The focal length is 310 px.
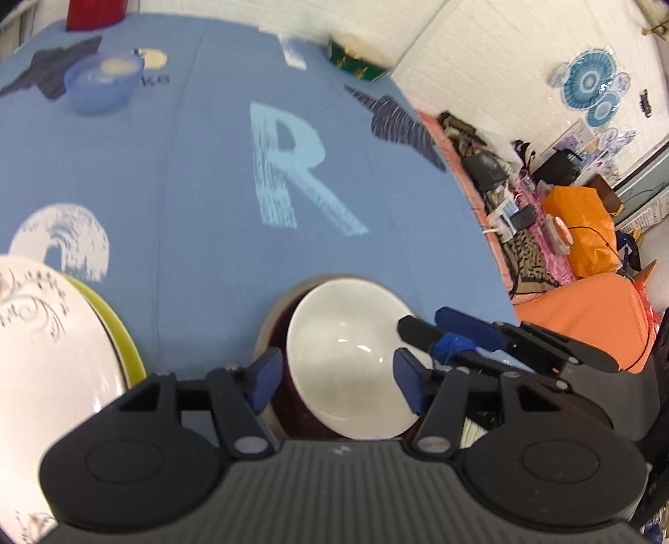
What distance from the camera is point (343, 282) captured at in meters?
0.211

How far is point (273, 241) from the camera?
267 mm

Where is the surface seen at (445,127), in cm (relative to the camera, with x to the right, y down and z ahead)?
(31.2, -47.3, 86.1)

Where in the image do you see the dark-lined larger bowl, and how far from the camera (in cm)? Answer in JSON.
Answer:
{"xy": [278, 335], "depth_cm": 18.2}

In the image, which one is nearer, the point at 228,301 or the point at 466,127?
the point at 228,301

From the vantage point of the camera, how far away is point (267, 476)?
0.162 feet

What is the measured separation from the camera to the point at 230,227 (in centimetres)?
25.2

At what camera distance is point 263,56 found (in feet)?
1.428

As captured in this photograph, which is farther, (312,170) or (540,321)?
(540,321)

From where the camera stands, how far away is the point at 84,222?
0.183 m

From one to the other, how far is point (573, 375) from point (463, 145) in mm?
864

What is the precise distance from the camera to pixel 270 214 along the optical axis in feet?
0.917

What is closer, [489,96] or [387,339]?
[387,339]

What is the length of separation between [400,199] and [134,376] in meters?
0.353

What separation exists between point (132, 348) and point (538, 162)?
153.1 cm

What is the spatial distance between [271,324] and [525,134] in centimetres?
125.8

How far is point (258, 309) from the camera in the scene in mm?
231

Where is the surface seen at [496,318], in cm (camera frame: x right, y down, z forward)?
(20.2, 5.3, 38.1)
